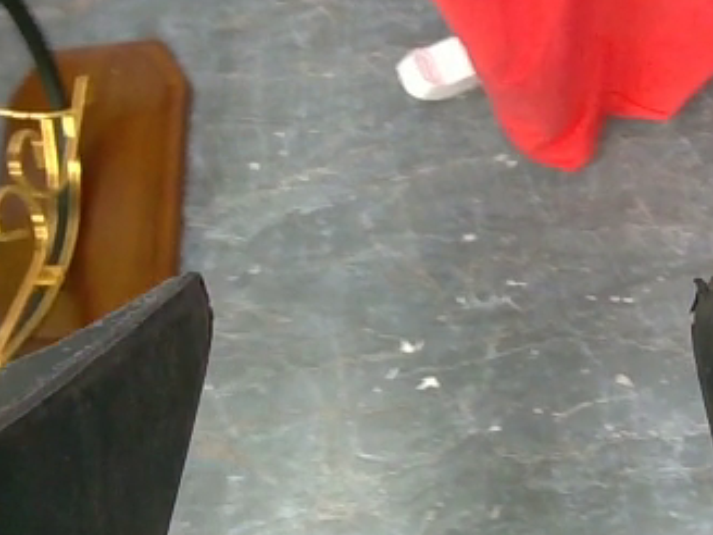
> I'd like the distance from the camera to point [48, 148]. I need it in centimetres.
56.2 cm
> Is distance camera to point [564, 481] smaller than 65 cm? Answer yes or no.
Yes
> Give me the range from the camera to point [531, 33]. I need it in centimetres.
35.0 cm
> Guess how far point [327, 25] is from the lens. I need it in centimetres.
57.3 cm
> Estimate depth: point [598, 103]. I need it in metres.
0.462 m
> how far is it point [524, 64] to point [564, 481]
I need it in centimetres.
23.5 cm
